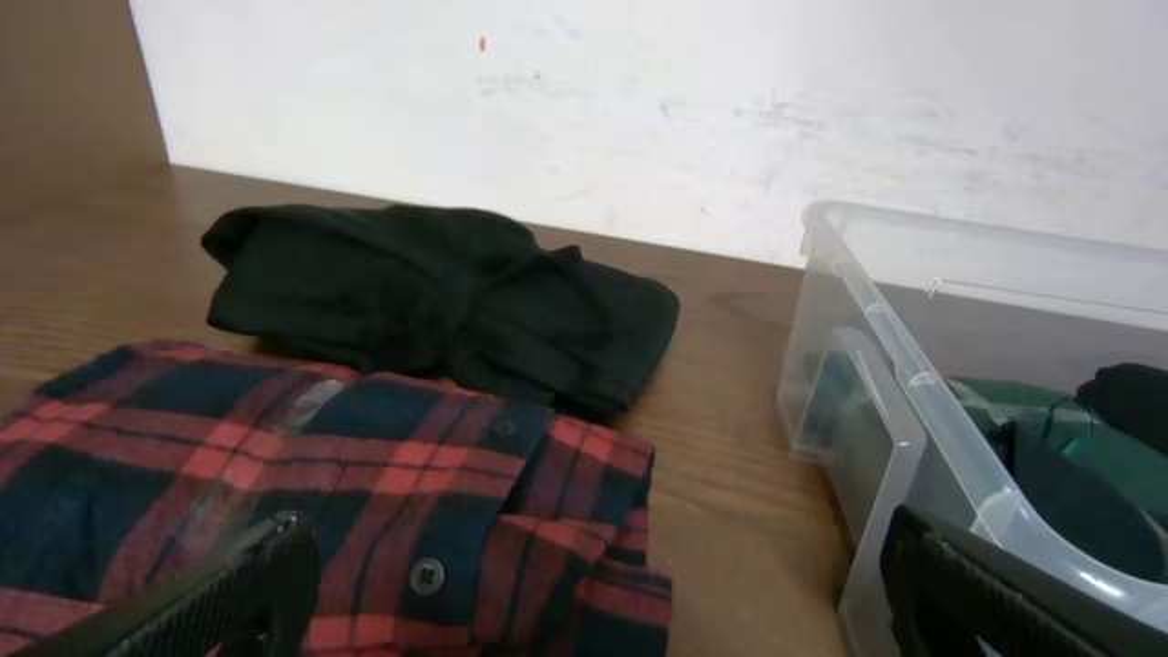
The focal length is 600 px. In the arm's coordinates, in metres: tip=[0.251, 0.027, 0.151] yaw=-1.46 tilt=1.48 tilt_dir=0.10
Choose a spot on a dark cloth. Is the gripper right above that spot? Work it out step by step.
Dark cloth: pixel (415, 291)
Spot straight below the gripper: below the picture
Gap right in the picture ~ -0.088 m
Gap up in the picture ~ 0.246 m
Picture right, in the arm's axes = (cos(yaw), sin(yaw)) = (cos(-1.46), sin(-1.46)) = (0.111, -0.994)
Picture up, in the arm's axes = (-sin(yaw), cos(yaw)) = (0.994, 0.111)
Move = gap right * picture right + gap up * picture up = -0.088 * (0.111, -0.994) + 0.246 * (0.994, 0.111) = (0.235, 0.115) m
Target = tip + move = (0.251, 0.027) + (0.235, 0.115) = (0.486, 0.142) m
Length of the move = sqrt(0.235**2 + 0.115**2) = 0.262 m
Lined up (within 0.02 m)? 0.262 >= 0.02, so no
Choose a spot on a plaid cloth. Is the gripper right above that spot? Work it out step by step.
Plaid cloth: pixel (185, 438)
Spot straight below the gripper: below the picture
Gap right in the picture ~ -0.148 m
Gap up in the picture ~ 0.115 m
Picture right, in the arm's axes = (cos(yaw), sin(yaw)) = (cos(-1.46), sin(-1.46)) = (0.111, -0.994)
Picture up, in the arm's axes = (-sin(yaw), cos(yaw)) = (0.994, 0.111)
Move = gap right * picture right + gap up * picture up = -0.148 * (0.111, -0.994) + 0.115 * (0.994, 0.111) = (0.098, 0.160) m
Target = tip + move = (0.251, 0.027) + (0.098, 0.160) = (0.349, 0.187) m
Length of the move = sqrt(0.098**2 + 0.160**2) = 0.188 m
Lined up (within 0.02 m)? 0.188 >= 0.02, so no
